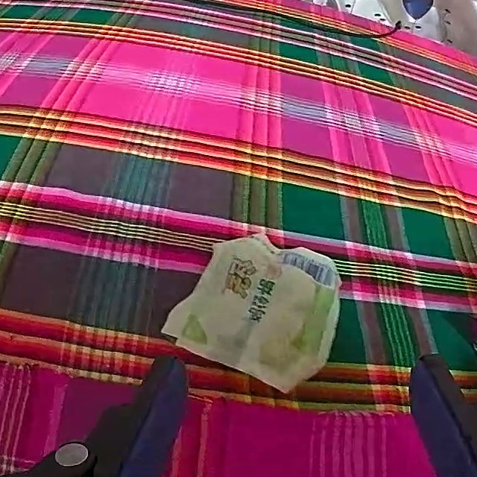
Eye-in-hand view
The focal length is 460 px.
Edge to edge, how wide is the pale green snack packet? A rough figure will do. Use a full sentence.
To grasp the pale green snack packet, the gripper must open about 0.06 metres.

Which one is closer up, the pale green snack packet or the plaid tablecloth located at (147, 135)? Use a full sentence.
Out of the pale green snack packet and the plaid tablecloth, closest to the camera is the pale green snack packet.

